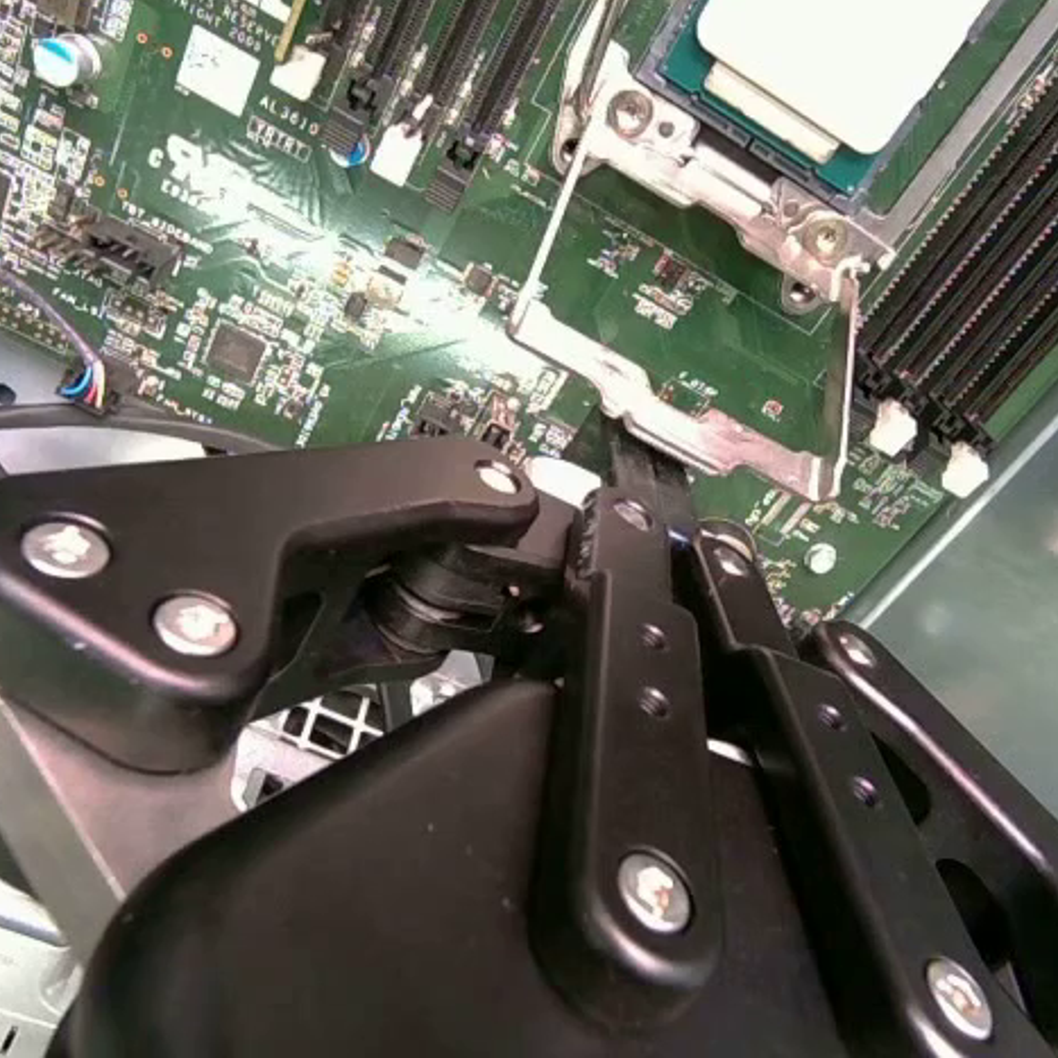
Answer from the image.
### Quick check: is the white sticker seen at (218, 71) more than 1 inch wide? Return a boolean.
False

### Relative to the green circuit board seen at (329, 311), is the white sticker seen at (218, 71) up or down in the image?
Up.

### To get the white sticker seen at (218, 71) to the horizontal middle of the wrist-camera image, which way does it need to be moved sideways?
Right.

